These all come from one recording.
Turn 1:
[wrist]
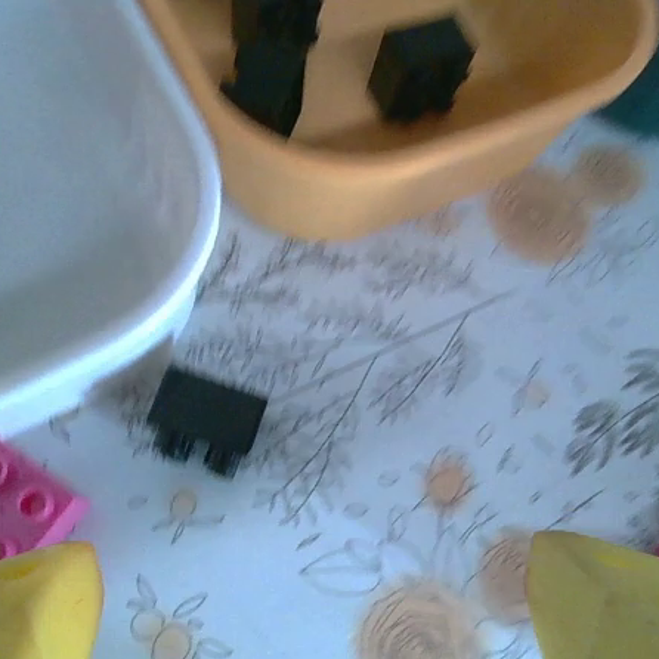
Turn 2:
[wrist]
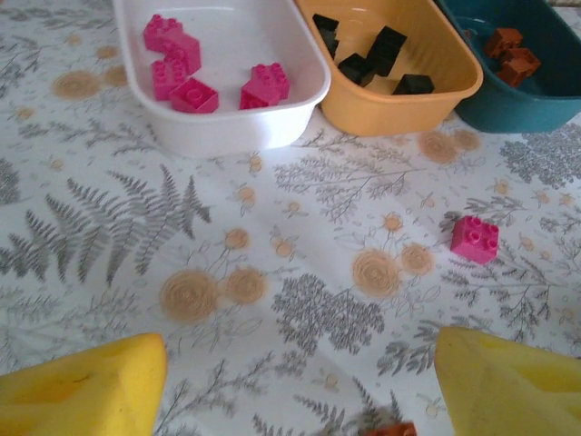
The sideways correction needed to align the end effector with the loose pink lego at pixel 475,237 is 15.2 centimeters to the right.
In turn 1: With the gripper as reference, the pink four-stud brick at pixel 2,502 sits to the left.
